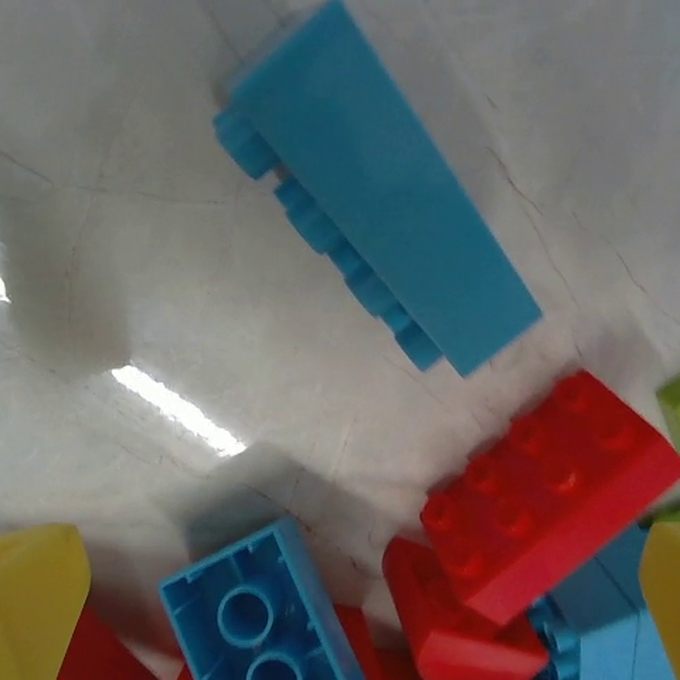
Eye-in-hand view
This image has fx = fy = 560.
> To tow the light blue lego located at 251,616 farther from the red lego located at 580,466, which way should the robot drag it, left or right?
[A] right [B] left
[B] left
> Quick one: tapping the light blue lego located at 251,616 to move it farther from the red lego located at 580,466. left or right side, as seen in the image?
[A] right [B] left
[A] right
